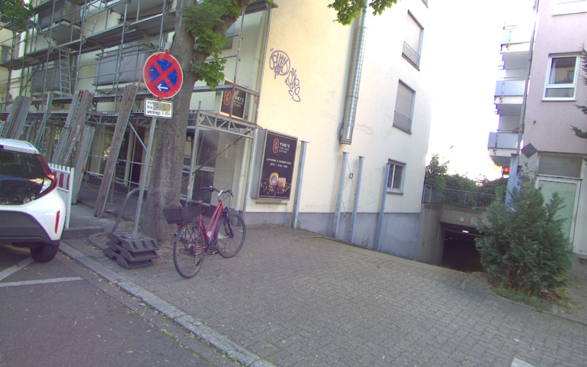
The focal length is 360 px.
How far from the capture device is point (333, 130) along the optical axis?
11.2 m

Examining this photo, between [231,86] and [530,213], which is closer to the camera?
[530,213]

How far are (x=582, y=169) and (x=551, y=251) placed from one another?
26.0 feet

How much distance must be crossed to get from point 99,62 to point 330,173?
28.5ft

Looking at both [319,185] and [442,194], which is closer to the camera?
[319,185]

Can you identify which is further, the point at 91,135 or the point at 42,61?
the point at 42,61

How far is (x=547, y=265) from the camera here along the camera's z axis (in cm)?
543

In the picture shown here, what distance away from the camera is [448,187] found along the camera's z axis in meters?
21.8

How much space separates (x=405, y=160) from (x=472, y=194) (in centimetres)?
903

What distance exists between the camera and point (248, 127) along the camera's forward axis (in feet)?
25.7

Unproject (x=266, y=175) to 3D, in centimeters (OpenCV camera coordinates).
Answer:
(-65, -19, 869)

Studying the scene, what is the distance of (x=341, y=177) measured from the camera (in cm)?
1146

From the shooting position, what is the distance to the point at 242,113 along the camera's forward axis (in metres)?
8.60

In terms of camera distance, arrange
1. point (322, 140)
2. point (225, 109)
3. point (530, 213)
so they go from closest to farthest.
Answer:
point (530, 213) → point (225, 109) → point (322, 140)

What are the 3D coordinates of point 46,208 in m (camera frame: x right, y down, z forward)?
(-3.03, 0.29, 4.46)

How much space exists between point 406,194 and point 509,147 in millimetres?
7094

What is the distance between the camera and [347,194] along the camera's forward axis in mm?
12241

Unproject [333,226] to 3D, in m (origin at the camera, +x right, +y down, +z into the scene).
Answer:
(1.31, 1.33, 11.80)

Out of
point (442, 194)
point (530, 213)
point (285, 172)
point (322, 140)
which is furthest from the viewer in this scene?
point (442, 194)

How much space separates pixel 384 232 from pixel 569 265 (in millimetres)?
9592

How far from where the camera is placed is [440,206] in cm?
2094

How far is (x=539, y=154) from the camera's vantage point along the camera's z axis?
1185 centimetres

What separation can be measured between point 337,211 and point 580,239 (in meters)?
7.54
